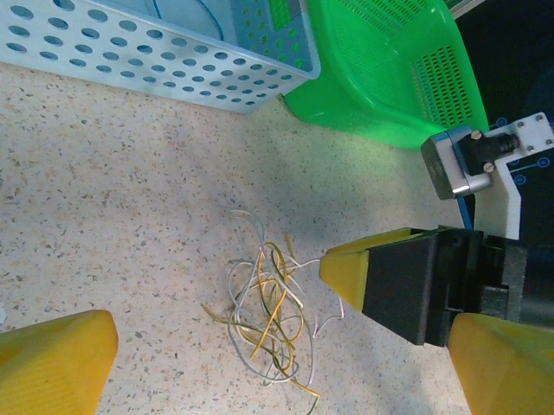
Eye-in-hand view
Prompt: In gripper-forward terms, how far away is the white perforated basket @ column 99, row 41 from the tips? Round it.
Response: approx. 14 centimeters

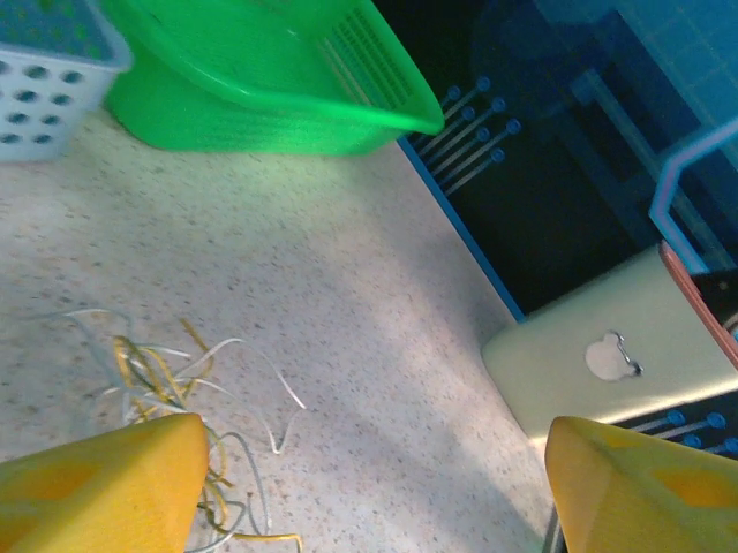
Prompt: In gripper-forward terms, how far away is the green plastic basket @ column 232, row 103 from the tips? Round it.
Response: approx. 22 centimeters

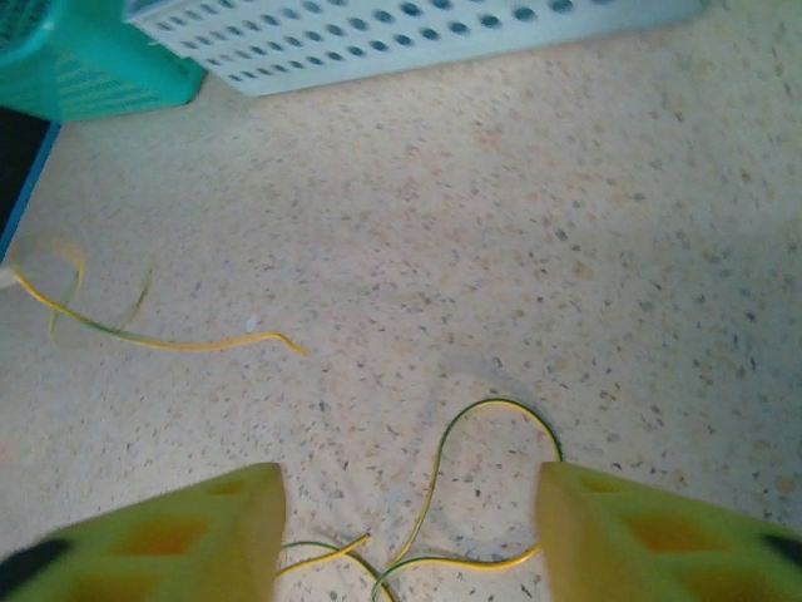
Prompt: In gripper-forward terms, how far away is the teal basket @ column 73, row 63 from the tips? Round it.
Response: approx. 29 centimeters

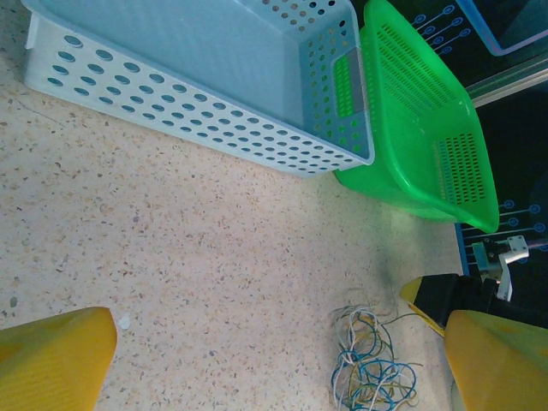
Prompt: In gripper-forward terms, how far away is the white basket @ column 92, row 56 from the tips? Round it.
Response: approx. 12 centimeters

